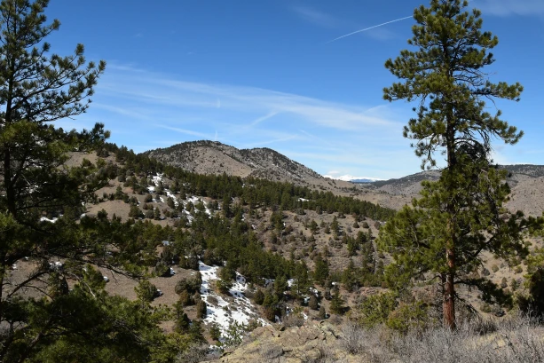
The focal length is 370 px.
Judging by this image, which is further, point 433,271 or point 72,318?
point 433,271

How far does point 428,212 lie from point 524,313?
209 inches

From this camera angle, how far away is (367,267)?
162ft

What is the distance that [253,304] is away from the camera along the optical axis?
126 feet

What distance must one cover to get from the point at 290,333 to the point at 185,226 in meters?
43.1

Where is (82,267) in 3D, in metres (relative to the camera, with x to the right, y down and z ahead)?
(-3.82, 1.73, 7.24)

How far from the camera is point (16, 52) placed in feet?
22.4

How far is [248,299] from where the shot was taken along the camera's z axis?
39411mm

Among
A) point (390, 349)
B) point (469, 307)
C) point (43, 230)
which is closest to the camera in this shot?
point (43, 230)

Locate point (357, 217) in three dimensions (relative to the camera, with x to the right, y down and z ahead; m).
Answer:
(17.45, 7.35, 76.03)

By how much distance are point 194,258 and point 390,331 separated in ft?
115

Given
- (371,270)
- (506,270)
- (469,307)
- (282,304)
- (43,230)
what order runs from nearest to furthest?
(43,230)
(469,307)
(506,270)
(282,304)
(371,270)

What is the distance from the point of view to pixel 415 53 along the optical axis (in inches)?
410

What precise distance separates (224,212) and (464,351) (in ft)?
208

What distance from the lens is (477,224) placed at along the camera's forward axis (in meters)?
9.34

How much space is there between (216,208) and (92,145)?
61780 millimetres

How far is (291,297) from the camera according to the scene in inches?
1645

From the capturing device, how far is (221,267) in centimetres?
4500

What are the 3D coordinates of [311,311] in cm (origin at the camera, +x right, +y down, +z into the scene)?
(416, 1375, 3874)

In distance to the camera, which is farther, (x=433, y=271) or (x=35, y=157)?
(x=433, y=271)

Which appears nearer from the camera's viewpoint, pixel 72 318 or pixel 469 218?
pixel 72 318

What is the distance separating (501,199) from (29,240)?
1044 centimetres

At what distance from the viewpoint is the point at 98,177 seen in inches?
293
